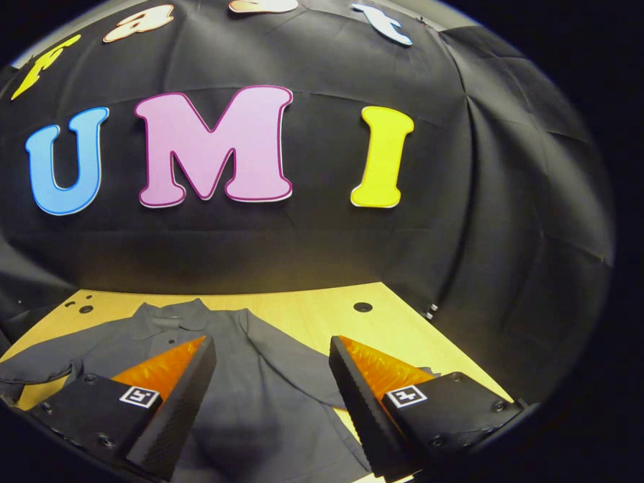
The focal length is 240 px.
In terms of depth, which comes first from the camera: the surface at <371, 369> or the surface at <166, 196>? the surface at <371, 369>
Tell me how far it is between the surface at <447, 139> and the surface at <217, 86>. 30.3 inches
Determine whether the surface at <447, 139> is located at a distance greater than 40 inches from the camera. nope
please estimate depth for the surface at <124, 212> 16.8 inches
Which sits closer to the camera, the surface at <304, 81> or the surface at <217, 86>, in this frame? the surface at <217, 86>
